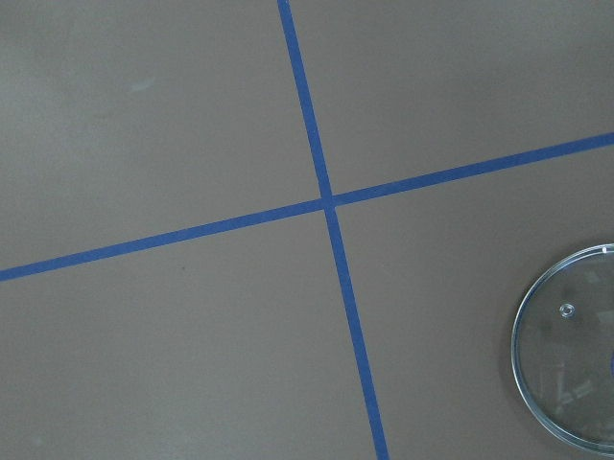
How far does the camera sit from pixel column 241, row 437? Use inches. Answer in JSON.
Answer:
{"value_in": 15.6}
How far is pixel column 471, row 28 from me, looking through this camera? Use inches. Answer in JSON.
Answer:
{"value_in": 15.3}
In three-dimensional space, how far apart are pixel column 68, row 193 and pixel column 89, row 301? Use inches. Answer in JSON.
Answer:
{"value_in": 4.0}
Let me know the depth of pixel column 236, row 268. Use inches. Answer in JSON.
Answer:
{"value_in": 15.7}
